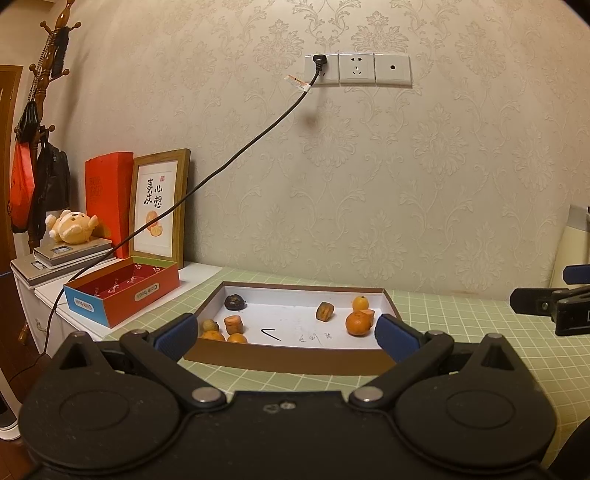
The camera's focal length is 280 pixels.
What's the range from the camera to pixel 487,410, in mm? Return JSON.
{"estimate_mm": 44}
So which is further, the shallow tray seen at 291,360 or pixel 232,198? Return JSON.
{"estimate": "pixel 232,198"}
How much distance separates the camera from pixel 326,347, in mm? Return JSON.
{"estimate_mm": 411}
